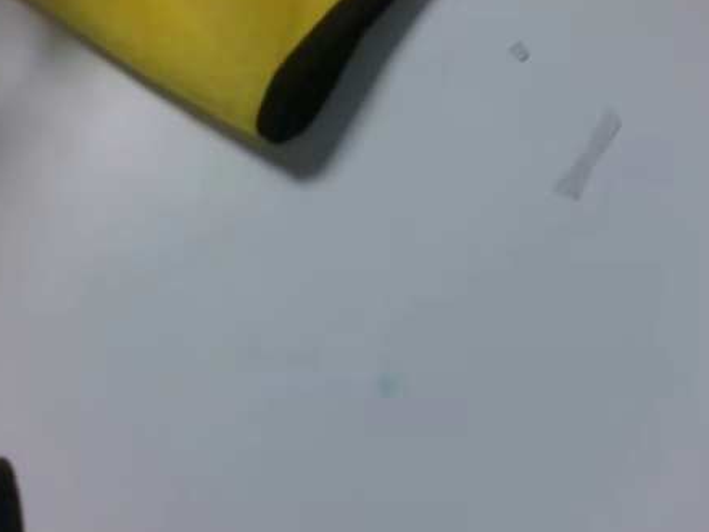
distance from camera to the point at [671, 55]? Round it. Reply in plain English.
0.41 m or so.
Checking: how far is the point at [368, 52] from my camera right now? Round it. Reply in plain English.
Looks like 0.40 m.
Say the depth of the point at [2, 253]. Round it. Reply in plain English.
I'd say 0.39 m.
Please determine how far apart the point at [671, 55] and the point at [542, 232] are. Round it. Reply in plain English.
roughly 0.09 m
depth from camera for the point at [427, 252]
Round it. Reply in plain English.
Maybe 0.39 m.
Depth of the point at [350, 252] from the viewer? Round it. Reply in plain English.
0.39 m, roughly.
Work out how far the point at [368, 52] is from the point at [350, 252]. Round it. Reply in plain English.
Roughly 0.08 m.
